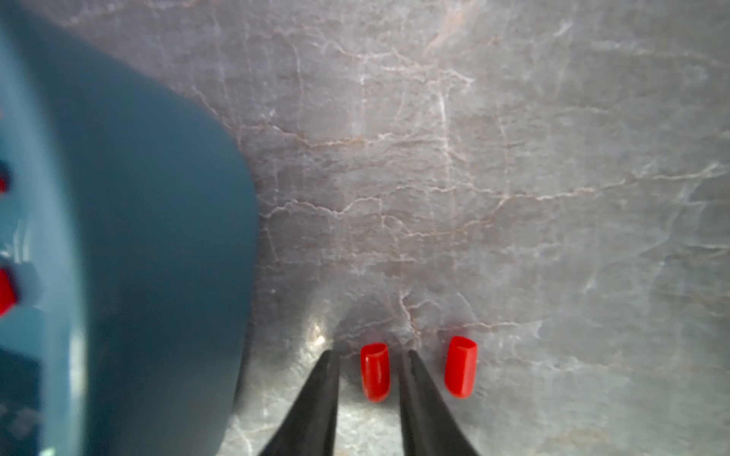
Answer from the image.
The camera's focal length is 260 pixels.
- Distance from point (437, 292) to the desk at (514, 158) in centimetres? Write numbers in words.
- five centimetres
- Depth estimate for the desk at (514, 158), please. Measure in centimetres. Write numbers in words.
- nine centimetres
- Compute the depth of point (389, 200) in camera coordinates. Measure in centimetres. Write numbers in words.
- nine centimetres
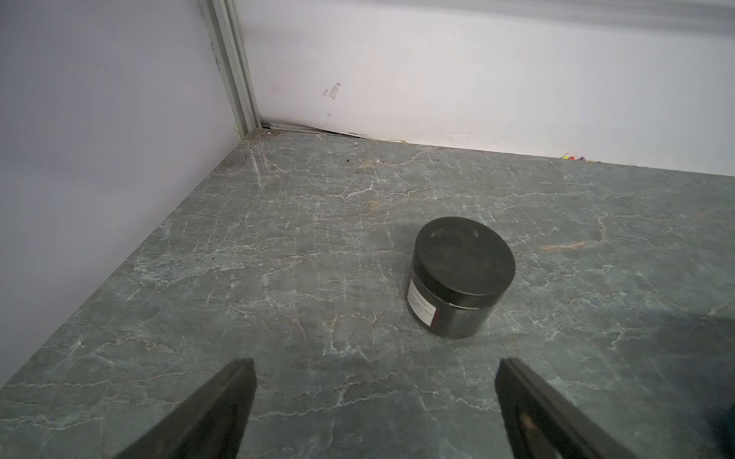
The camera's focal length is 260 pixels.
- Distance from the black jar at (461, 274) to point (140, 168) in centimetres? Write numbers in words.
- thirty-three centimetres
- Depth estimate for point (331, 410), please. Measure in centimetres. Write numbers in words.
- seventeen centimetres
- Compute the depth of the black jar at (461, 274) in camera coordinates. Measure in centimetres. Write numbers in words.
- seventeen centimetres
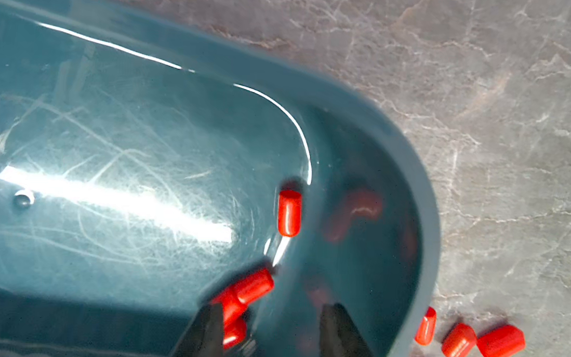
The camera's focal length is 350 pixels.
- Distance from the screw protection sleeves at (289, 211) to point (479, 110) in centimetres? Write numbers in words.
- nine centimetres
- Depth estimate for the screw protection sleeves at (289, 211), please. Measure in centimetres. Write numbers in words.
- fifteen centimetres
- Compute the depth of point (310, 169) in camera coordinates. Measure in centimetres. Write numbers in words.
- fifteen centimetres
